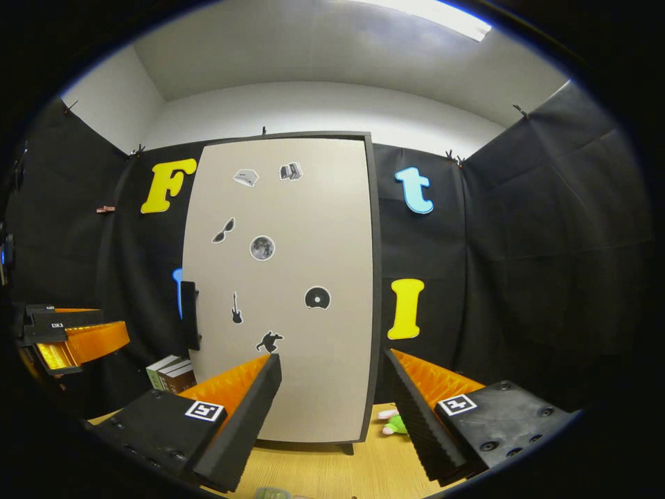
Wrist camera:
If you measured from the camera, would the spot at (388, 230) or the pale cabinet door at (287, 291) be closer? the pale cabinet door at (287, 291)
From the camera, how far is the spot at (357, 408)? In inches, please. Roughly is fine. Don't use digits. twelve inches
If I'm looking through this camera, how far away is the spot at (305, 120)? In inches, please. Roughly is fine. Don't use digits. forty-one inches
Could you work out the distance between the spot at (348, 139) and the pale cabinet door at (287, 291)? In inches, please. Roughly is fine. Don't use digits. fourteen inches
